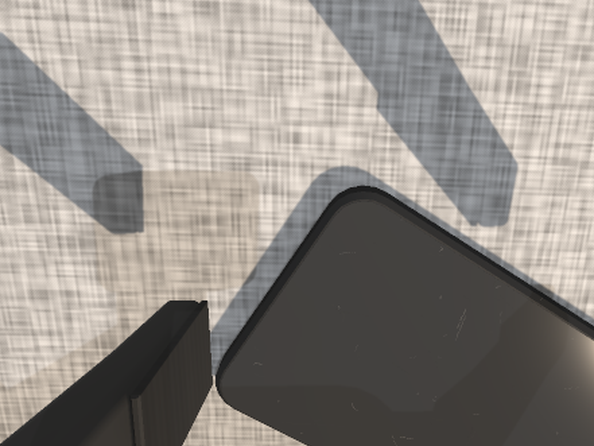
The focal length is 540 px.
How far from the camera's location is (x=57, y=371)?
0.542ft

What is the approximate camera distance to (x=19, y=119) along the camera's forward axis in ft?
0.457

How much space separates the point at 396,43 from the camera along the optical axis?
0.123 m

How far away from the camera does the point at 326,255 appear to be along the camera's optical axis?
0.445ft

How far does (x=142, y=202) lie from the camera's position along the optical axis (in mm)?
144

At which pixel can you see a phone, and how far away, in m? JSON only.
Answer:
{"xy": [441, 376], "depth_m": 0.146}

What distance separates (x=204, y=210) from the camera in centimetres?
14.3

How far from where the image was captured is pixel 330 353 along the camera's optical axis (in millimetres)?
146

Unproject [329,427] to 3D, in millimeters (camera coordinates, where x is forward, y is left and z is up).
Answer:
(155, -10, -58)

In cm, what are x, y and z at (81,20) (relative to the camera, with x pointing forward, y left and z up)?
(12.9, 4.8, 4.6)

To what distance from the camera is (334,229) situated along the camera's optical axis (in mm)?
133
